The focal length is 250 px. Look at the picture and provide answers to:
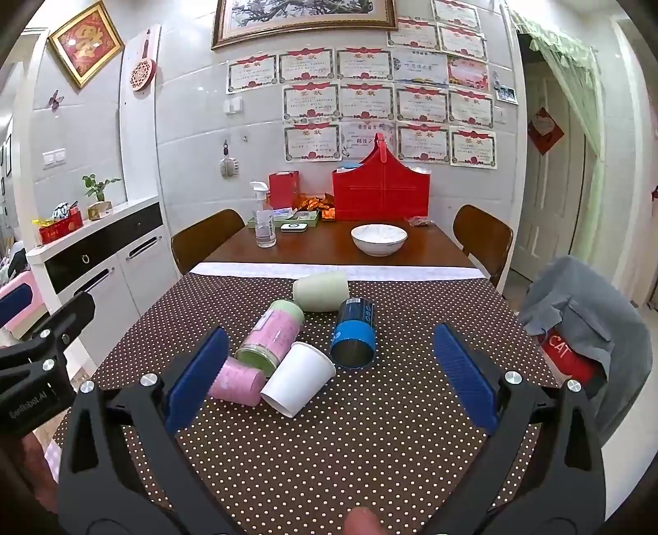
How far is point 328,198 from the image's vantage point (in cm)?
117.4

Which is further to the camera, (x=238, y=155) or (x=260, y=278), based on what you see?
(x=238, y=155)

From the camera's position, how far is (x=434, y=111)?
3.342ft

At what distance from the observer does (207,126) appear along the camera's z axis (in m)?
1.138

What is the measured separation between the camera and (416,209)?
1.033m

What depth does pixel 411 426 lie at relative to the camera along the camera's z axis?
260mm

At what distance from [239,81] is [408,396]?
143.6 cm

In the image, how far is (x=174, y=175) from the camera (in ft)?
4.137

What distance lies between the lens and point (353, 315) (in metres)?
0.388

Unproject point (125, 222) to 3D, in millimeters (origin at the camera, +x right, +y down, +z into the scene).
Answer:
(-1099, -175, 1023)

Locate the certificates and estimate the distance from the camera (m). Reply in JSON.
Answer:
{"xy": [365, 102], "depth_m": 1.043}

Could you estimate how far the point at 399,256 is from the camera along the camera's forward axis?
2.395 feet

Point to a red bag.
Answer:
(569, 359)

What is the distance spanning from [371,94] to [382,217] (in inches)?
23.60

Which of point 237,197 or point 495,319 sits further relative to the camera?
point 237,197

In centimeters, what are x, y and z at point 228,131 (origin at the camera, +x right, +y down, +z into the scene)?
(-53.2, -64.7, 114.3)

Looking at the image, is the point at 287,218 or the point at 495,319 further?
the point at 287,218

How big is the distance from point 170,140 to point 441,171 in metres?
1.528

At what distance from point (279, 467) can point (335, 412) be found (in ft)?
0.357
